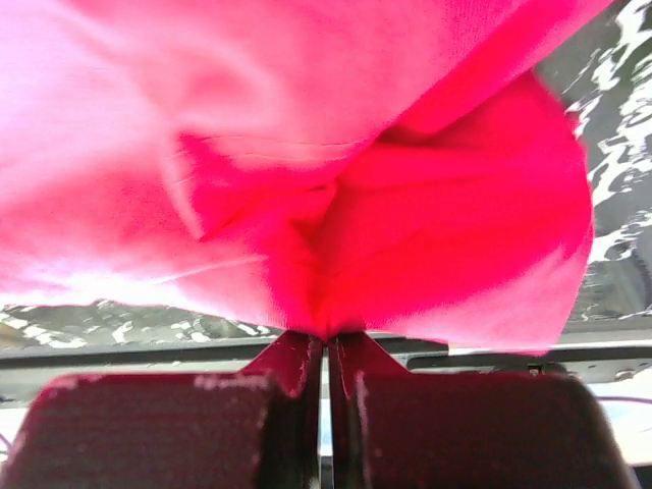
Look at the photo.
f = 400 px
Input: What's the extra depth of the spot at pixel column 556, row 54 beyond the spot at pixel column 303, row 349?
Output: Something like 0.025 m.
Input: camera to the spot at pixel column 449, row 71 distance pls
Output: The camera is 0.115 m from the spot at pixel column 449, row 71.
Input: Farther one, the spot at pixel column 527, row 416 or the spot at pixel column 387, row 309?
Output: The spot at pixel column 387, row 309, by depth.
Input: How far are the spot at pixel column 505, row 160 and the spot at pixel column 387, row 309 from each other?
Output: 0.061 m or so.
